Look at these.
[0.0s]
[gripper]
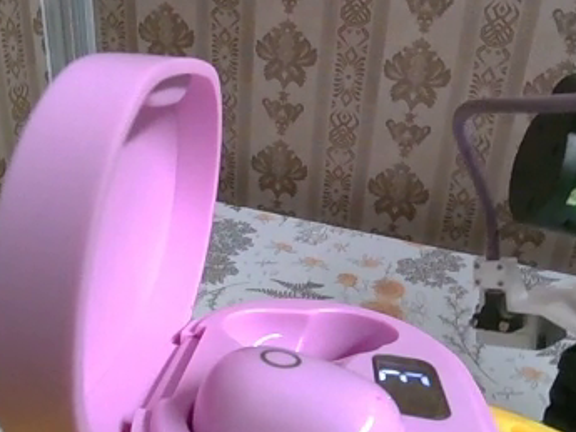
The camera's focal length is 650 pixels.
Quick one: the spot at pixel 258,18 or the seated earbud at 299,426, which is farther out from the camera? spot at pixel 258,18
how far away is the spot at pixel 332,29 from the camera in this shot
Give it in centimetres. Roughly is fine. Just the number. 67
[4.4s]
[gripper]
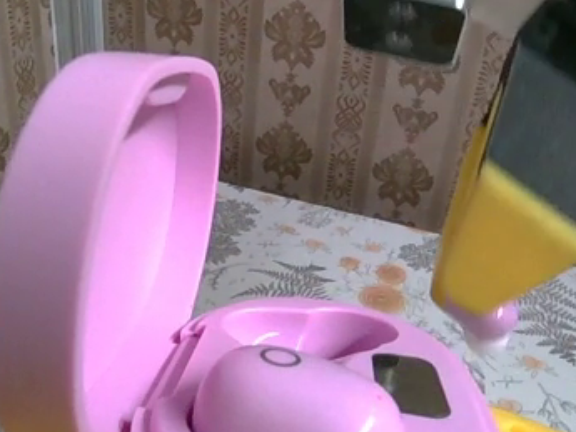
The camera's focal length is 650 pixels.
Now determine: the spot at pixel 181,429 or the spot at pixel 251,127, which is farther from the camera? spot at pixel 251,127
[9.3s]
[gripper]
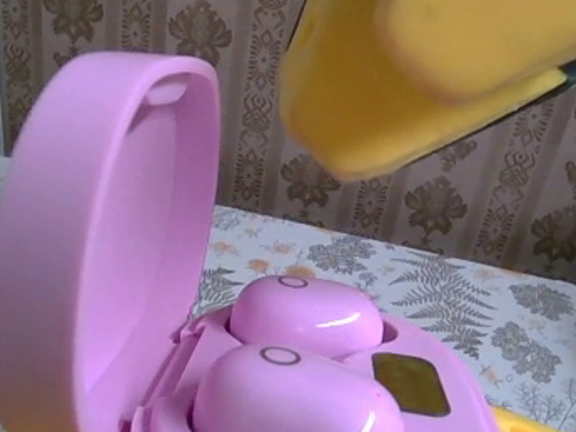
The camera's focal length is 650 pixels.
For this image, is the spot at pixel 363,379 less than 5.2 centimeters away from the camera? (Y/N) N.
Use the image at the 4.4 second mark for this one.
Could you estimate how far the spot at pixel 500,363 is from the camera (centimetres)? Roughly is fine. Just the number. 51
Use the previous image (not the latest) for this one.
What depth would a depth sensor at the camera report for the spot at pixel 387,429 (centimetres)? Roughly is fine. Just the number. 6
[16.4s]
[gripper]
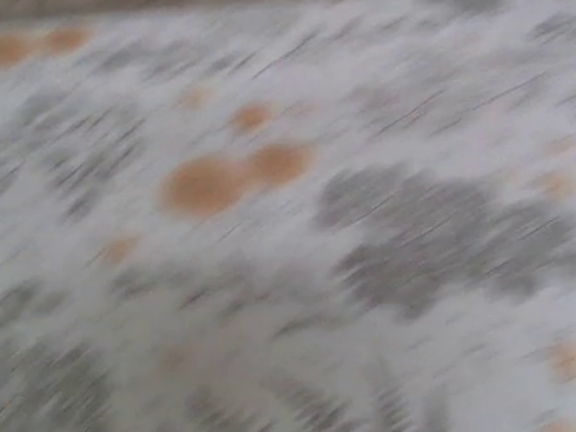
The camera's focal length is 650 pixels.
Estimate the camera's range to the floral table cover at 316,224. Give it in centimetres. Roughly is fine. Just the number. 32
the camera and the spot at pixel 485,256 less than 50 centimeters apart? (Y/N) Y.
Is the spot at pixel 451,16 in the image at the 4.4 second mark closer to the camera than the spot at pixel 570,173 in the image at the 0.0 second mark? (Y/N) Y.
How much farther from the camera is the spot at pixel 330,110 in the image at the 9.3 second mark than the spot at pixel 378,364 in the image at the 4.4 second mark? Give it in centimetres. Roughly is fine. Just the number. 2
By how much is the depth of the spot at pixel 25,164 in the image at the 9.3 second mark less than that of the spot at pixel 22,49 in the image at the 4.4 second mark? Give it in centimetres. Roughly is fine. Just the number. 64
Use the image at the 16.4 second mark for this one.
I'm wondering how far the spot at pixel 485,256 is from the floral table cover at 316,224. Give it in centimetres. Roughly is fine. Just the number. 8
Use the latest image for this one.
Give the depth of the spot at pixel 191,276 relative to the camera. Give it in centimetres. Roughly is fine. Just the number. 30
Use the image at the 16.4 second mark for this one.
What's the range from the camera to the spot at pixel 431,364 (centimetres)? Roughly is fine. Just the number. 27
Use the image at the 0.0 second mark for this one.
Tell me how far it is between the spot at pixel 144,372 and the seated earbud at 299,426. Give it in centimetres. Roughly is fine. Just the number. 3
